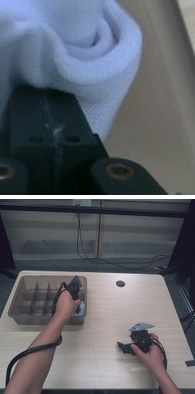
Give an estimate of the distance between the point at (190,5) and the point at (63,167). (Unit: metres)
Answer: 0.139 meters
Identify whichever of the point at (113,166) and the point at (190,5) lies farther from the camera.
Answer: the point at (190,5)
Depth to the point at (63,167), please. (Unit: metres)
Answer: 0.077 meters
How far into the scene is the point at (95,149), counting from the camera? (Unit: metres)
Answer: 0.078 meters
Is the point at (121,189) nearer than 0.04 meters to the camera or not?
Answer: no
please estimate depth for the point at (127,184)
(Unit: metres)
Answer: 0.071 meters
